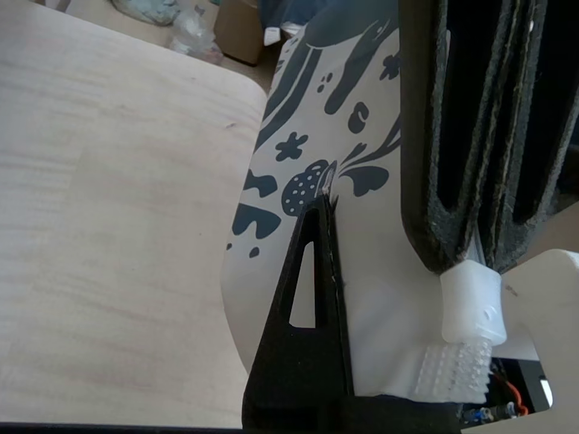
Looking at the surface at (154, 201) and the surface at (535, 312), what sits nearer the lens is the surface at (154, 201).
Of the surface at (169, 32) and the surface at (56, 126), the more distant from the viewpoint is the surface at (169, 32).
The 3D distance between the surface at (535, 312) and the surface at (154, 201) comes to 27.6 cm.
